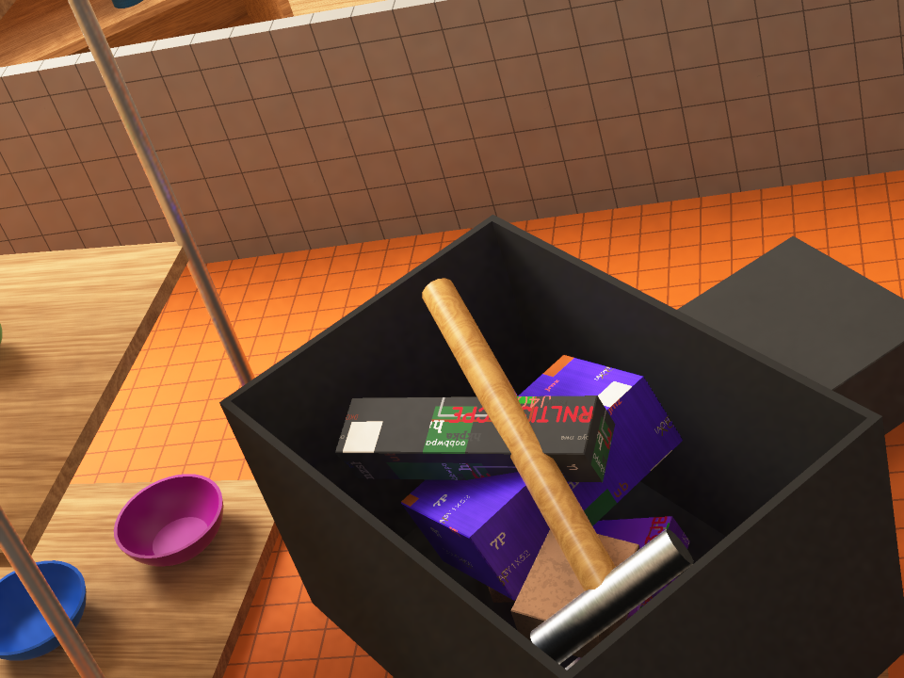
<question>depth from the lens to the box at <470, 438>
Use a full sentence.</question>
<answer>The depth of the box at <470, 438> is 1.10 m.</answer>
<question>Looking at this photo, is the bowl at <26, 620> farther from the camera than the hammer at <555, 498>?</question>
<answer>Yes</answer>
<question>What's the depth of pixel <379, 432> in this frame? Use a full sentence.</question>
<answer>Pixel <379, 432> appears at a camera distance of 1.13 m.</answer>
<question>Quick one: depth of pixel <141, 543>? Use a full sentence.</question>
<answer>Pixel <141, 543> appears at a camera distance of 1.35 m.</answer>
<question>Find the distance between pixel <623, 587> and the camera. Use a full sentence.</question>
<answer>The camera sees pixel <623, 587> at a depth of 0.99 m.</answer>
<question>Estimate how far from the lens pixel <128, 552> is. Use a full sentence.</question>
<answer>Pixel <128, 552> lies at roughly 1.31 m from the camera.</answer>
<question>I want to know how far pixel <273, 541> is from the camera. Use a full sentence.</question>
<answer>In camera coordinates, pixel <273, 541> has a depth of 1.34 m.</answer>
